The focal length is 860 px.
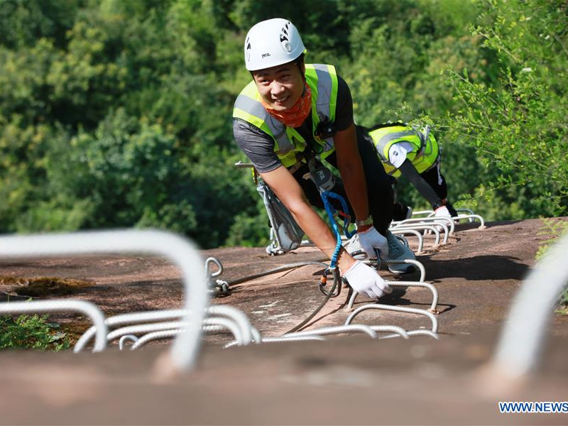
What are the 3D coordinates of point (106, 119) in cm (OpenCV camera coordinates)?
(-515, -271, 2487)

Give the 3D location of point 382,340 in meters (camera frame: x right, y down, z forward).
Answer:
(0.28, 0.36, 2.45)

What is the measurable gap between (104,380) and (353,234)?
349cm

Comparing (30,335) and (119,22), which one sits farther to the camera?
(119,22)

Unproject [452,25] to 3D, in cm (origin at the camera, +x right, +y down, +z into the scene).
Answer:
(443, -494, 2250)

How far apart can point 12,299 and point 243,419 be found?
15.0 ft

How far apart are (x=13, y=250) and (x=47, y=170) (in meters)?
23.5

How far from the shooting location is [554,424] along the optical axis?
6.09 feet

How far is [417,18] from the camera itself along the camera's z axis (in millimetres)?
24126

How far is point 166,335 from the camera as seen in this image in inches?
128

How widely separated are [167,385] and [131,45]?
27852 mm

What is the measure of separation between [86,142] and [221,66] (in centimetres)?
791

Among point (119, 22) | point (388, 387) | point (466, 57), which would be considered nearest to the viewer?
point (388, 387)

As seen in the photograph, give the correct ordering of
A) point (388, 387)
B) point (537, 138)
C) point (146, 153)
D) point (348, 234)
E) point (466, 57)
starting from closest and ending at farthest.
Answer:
point (388, 387)
point (537, 138)
point (348, 234)
point (466, 57)
point (146, 153)

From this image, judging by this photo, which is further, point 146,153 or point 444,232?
point 146,153

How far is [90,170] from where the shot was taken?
23247 mm

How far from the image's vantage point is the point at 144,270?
7780 mm

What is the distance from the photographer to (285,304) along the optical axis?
16.6 ft

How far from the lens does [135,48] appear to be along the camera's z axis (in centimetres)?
2887

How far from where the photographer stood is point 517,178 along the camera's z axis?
12.8 m

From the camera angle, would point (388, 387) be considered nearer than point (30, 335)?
Yes

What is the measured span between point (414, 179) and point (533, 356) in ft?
19.6

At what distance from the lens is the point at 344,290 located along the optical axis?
203 inches
